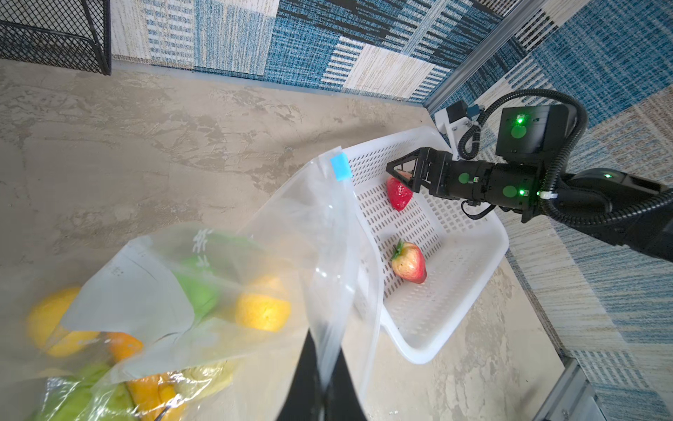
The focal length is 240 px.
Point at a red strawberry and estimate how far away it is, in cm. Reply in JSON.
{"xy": [407, 260], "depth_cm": 39.2}
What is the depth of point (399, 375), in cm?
35.5
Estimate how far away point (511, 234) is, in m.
0.638
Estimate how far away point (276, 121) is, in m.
0.456
